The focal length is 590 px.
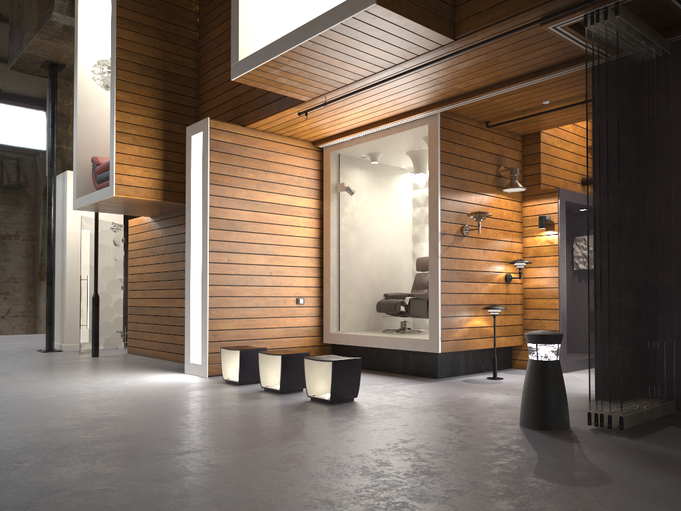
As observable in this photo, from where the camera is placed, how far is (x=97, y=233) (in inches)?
371

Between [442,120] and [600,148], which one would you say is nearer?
[600,148]

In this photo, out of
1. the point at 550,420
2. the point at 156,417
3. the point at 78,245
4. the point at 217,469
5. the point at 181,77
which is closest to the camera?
the point at 217,469

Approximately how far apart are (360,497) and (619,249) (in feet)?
8.47

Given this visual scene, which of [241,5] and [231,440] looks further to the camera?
[241,5]

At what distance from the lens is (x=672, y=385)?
4.64m

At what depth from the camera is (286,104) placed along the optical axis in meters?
6.64

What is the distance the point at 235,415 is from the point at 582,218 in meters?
6.07

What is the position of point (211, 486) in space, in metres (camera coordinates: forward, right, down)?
(2.92, -0.64, 0.99)

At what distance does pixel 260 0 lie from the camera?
5.84 meters

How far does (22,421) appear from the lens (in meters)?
4.45

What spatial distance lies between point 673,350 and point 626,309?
0.92 meters

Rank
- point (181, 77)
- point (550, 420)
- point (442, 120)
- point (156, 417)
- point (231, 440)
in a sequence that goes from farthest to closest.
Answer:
1. point (181, 77)
2. point (442, 120)
3. point (156, 417)
4. point (550, 420)
5. point (231, 440)

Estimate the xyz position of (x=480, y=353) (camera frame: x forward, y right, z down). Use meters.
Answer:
(7.36, 1.75, 0.86)

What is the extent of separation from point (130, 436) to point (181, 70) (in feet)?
18.8

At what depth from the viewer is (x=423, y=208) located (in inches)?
352

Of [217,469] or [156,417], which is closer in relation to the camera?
[217,469]

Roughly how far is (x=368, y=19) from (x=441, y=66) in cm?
116

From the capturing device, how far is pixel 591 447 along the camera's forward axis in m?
3.67

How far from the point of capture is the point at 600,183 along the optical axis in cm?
418

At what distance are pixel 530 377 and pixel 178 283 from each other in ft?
18.9

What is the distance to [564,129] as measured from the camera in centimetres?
797

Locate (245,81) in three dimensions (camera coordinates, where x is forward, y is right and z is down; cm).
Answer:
(580, -94, -200)
